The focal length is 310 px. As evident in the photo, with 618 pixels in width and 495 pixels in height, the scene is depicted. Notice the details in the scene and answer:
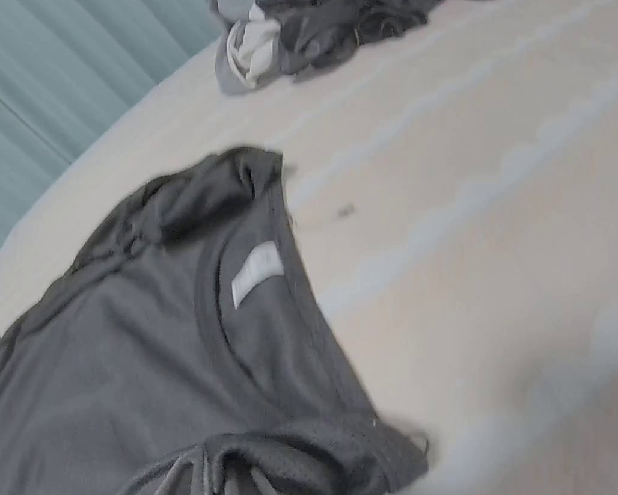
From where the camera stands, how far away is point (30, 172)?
1.181m

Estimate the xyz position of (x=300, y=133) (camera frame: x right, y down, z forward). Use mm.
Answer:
(-4, -86, 236)

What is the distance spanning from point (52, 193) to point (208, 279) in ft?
3.426

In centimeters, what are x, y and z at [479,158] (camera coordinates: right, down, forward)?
(8.4, -4.3, 15.1)

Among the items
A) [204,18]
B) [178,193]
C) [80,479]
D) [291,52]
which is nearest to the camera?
[80,479]

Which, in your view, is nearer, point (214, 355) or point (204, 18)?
point (214, 355)

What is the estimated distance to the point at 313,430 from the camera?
0.286 feet

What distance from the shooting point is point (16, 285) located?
0.379 m

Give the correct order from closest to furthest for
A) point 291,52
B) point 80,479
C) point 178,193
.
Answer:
point 80,479
point 178,193
point 291,52

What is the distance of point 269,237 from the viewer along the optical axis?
0.553 feet

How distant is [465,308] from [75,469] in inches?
7.65

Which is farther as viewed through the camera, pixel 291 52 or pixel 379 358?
pixel 291 52

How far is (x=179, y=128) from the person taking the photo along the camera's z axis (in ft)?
1.344

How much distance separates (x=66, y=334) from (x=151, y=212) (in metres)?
0.125

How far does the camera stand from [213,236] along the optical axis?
189 mm

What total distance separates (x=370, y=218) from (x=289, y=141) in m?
0.113

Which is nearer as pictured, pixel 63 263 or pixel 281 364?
pixel 281 364

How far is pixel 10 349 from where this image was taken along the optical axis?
220 mm

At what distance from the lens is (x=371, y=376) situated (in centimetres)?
10.6

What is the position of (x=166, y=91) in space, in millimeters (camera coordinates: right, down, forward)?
(-353, -437, 746)

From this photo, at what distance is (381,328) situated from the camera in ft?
0.382

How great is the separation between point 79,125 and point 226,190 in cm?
153.7

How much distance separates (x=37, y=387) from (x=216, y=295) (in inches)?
6.93
